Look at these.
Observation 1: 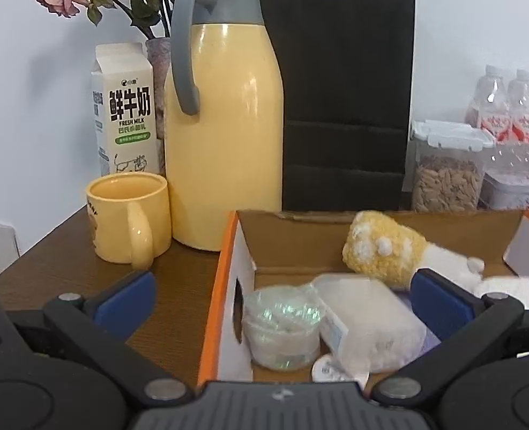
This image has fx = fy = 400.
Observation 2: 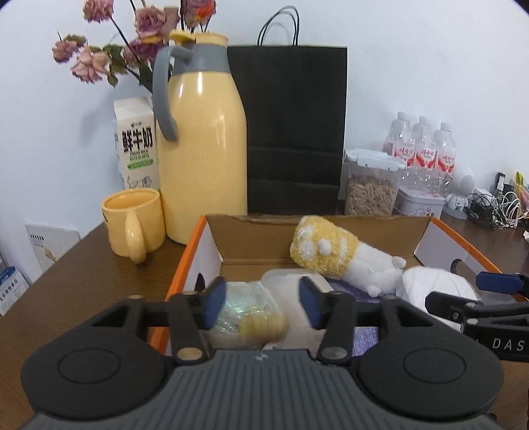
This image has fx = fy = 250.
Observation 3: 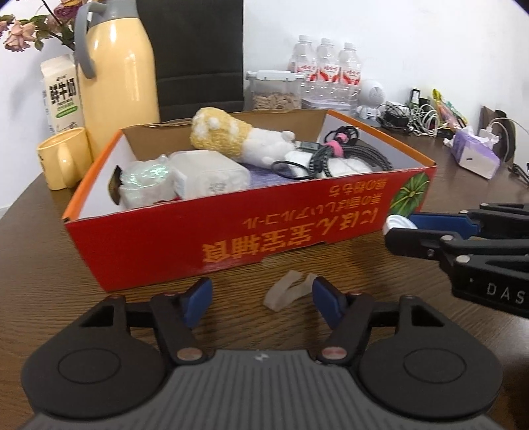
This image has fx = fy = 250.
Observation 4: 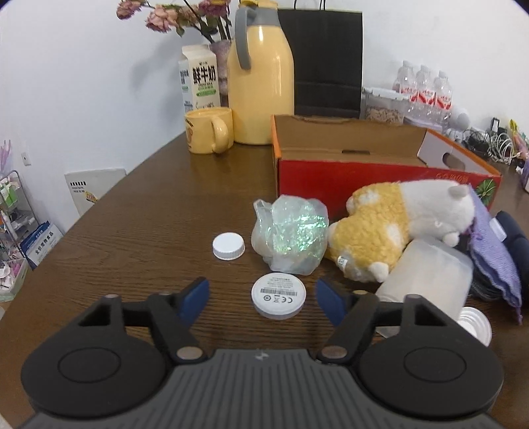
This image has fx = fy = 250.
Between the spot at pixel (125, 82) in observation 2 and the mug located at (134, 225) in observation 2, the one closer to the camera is the mug located at (134, 225) in observation 2.
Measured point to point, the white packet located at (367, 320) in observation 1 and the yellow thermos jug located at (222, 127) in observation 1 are twenty-four centimetres apart.
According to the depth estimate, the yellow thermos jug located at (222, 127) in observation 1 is forty centimetres from the camera.
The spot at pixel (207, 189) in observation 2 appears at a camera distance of thirty-three centimetres.
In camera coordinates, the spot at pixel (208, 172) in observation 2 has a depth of thirty-two centimetres.
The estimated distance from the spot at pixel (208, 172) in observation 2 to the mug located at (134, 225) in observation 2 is twelve centimetres.
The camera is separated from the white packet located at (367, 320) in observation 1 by twenty-seven centimetres.
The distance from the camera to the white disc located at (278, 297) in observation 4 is seventeen centimetres.
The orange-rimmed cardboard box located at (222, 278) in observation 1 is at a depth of twenty-seven centimetres.
